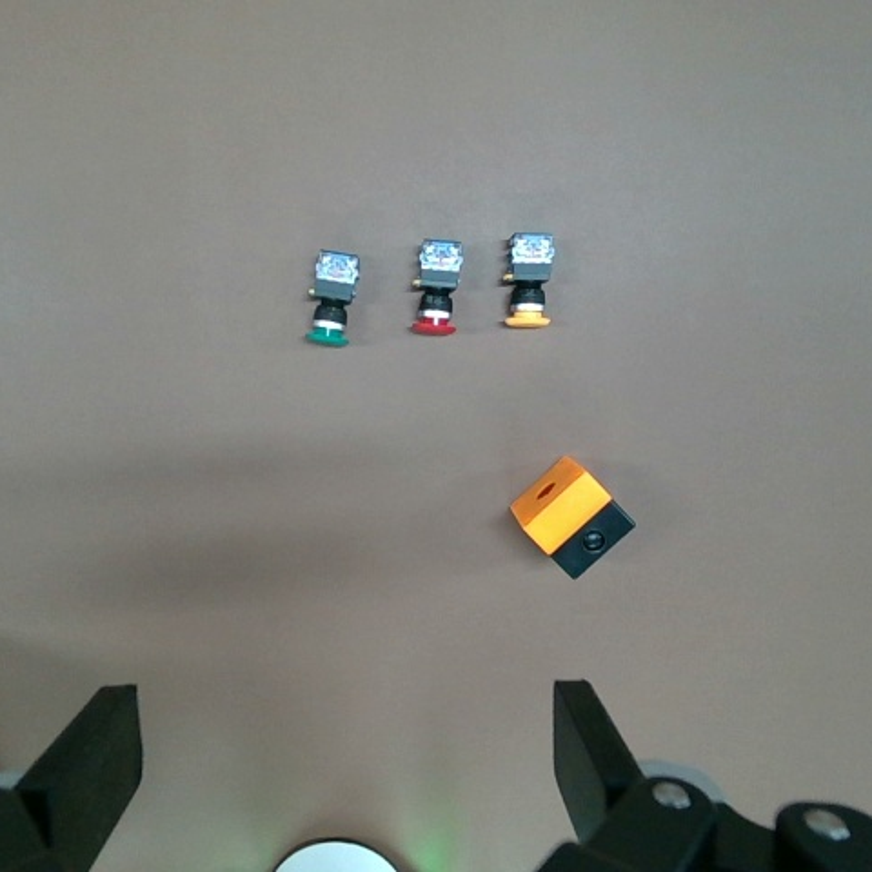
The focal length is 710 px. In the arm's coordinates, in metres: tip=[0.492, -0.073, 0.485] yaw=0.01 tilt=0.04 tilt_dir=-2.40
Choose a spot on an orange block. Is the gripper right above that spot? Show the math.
Orange block: pixel (567, 495)
Spot straight below the gripper: (393, 426)
Gap right in the image ≈ 0.146 m
Gap up in the image ≈ -0.050 m
Image right, in the arm's axes = (cos(yaw), sin(yaw)) = (cos(0.01), sin(0.01)) = (1.000, 0.010)
Image up, in the arm's axes = (-sin(yaw), cos(yaw)) = (-0.010, 1.000)
Move = gap right × image right + gap up × image up = 0.146 × (1.000, 0.010) + (-0.050) × (-0.010, 1.000) = (0.146, -0.049) m
New position = tip + move = (0.492, -0.073) + (0.146, -0.049) = (0.638, -0.122) m
Length of the move = √(0.146² + (-0.049)²) = 0.154 m
Lined up (within 0.02 m)? 0.154 ≥ 0.02, so no
